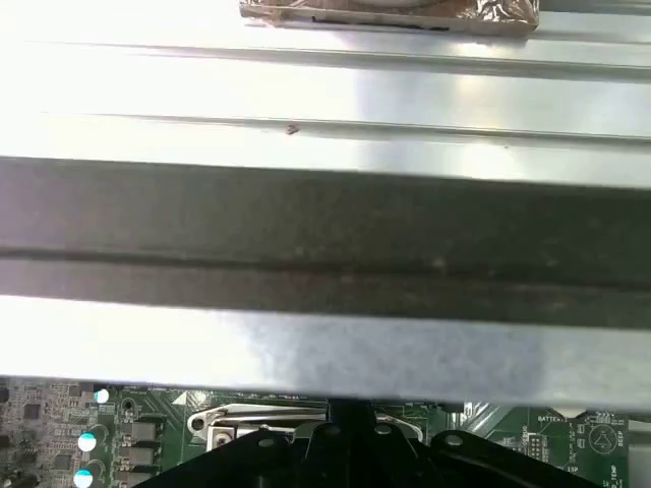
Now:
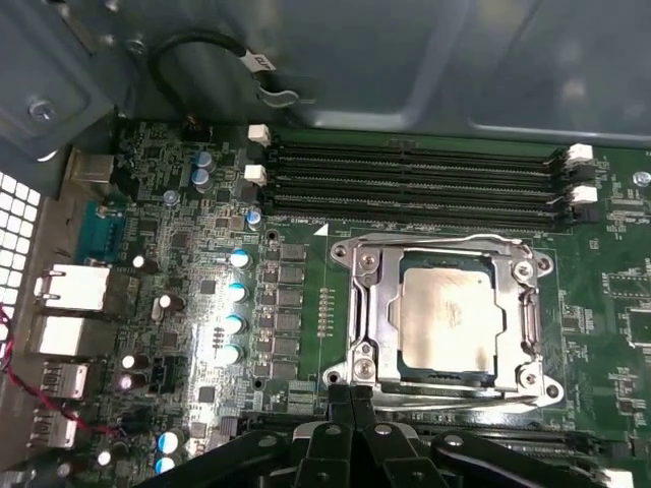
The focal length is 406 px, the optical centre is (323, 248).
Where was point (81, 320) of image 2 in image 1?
out of view
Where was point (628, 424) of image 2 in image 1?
out of view
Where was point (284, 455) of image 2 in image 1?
on the gripper
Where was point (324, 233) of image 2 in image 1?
[183, 402]
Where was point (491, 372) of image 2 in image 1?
out of view
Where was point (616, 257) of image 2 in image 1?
[492, 426]
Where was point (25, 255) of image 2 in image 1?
out of view
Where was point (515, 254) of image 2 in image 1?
hidden
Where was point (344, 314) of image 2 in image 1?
out of view
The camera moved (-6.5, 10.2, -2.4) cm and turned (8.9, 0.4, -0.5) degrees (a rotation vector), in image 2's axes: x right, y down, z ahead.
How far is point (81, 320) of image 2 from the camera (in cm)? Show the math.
In image 1: out of view, so can't triangulate
Depth by eye ≈ 15.1 cm
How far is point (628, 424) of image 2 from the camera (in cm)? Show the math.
In image 1: out of view, so can't triangulate
Depth by eye ≈ 17.0 cm
